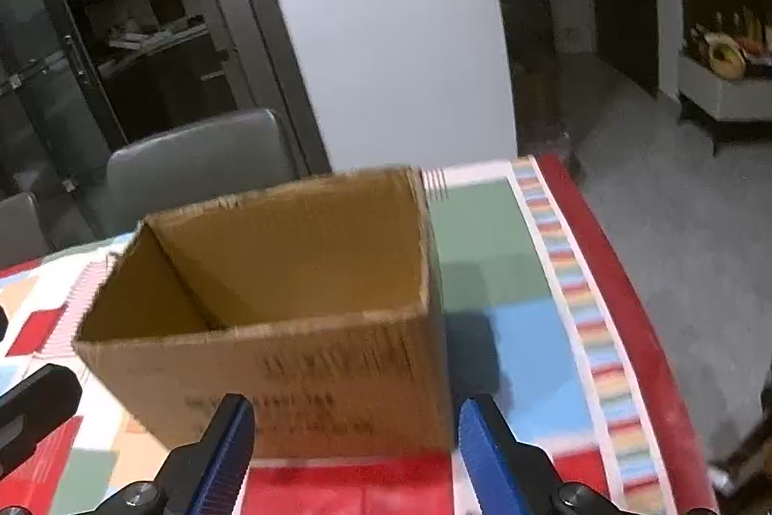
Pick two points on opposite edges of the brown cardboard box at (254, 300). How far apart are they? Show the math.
Actual span ≈ 20.2 cm
Edges: (244, 194), (270, 456)
Span in the image = √((270 - 244)² + (456 - 194)²) = 263 px
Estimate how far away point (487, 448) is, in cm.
9.8
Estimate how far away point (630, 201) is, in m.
1.58
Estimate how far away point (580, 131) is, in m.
2.06
